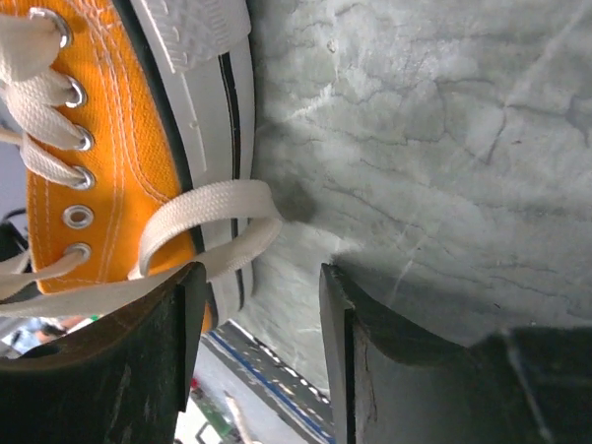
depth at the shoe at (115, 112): 4.2 inches
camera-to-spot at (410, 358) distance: 2.5 inches
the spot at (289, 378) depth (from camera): 11.1 inches
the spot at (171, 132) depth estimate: 4.3 inches
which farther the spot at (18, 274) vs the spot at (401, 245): the spot at (18, 274)
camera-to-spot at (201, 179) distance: 4.9 inches
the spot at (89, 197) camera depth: 5.3 inches
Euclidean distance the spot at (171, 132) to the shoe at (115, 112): 0.6 inches
